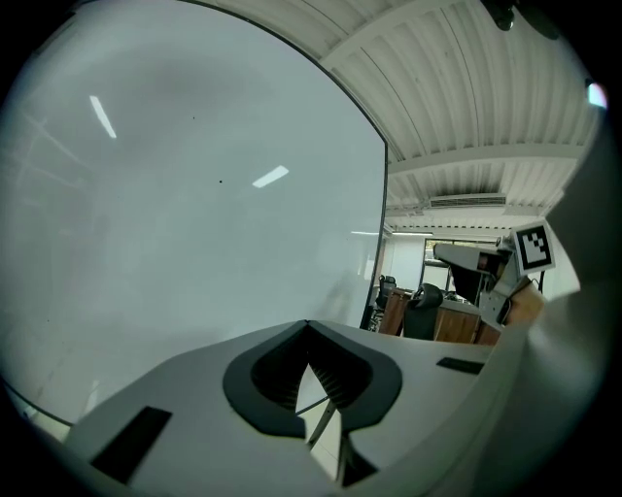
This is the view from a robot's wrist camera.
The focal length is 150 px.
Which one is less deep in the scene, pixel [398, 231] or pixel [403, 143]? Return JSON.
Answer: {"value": "pixel [403, 143]"}
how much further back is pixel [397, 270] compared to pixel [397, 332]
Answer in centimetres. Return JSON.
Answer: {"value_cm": 304}
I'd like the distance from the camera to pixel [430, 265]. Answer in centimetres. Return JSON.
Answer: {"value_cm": 410}
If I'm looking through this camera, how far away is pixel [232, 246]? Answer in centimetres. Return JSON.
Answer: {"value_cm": 17}
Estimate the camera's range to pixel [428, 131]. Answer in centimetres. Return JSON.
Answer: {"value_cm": 122}
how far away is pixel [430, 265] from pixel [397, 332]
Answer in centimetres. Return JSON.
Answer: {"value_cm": 398}
